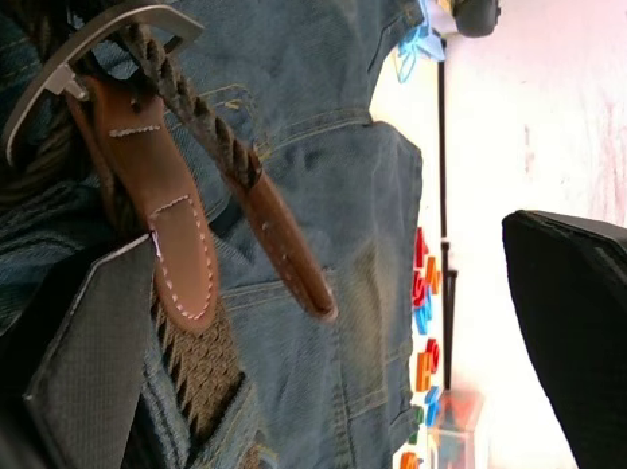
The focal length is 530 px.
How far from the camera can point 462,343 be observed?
28.35 inches

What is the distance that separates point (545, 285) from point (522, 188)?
620 millimetres

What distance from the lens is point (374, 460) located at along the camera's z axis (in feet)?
1.199

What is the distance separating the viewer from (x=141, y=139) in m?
0.108

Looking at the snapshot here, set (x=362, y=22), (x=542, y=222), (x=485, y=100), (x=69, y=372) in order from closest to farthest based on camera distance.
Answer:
(x=69, y=372) < (x=542, y=222) < (x=362, y=22) < (x=485, y=100)

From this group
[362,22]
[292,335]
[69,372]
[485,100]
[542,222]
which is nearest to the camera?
[69,372]

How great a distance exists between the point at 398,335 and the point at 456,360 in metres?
0.279

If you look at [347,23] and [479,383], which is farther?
[479,383]

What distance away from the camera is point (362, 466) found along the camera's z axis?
35.3cm

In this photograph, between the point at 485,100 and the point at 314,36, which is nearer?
the point at 314,36

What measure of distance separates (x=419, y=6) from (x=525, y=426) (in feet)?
1.798

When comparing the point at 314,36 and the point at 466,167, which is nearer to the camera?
the point at 314,36

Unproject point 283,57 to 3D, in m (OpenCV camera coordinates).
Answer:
(-0.016, -0.094, 0.281)

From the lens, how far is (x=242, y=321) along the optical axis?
0.822 ft

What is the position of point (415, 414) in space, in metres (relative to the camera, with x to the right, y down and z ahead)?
(0.100, 0.176, 0.515)

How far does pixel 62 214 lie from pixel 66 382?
0.057 metres

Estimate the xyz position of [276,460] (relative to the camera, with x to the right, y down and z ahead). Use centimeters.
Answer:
(-1.9, 11.9, 27.5)

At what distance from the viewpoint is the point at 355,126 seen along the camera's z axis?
33.8 centimetres

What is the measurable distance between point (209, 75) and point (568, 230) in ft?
0.563

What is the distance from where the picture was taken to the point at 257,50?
257 mm

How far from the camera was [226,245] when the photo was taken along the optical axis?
0.760 ft

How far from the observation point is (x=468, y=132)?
2.219 feet

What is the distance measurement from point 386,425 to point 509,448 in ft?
1.376
